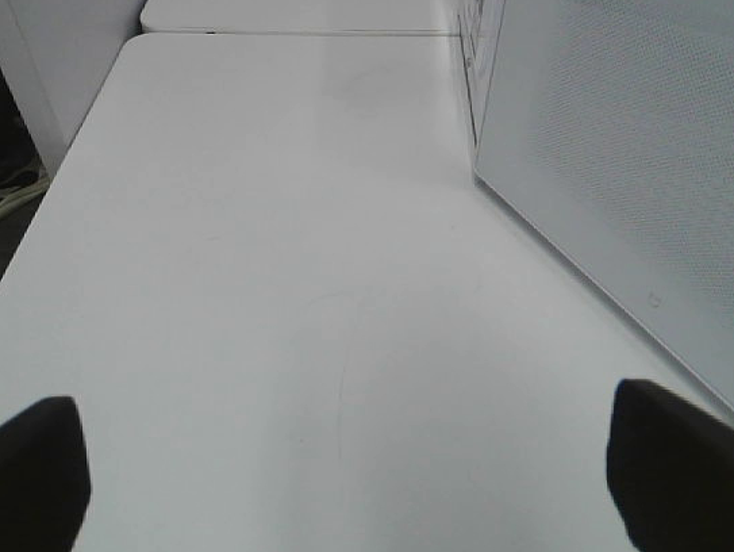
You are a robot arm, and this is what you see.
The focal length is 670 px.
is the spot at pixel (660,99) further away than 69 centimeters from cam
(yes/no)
No
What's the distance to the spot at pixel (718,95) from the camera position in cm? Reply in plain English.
From the viewpoint of this photo, the spot at pixel (718,95) is 32.7 centimeters away.
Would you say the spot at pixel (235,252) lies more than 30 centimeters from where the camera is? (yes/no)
Yes
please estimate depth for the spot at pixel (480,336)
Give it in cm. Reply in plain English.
The spot at pixel (480,336) sits 44.3 centimeters from the camera.
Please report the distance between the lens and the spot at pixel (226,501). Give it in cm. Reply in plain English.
The distance between the camera and the spot at pixel (226,501) comes out to 36.7 centimeters.
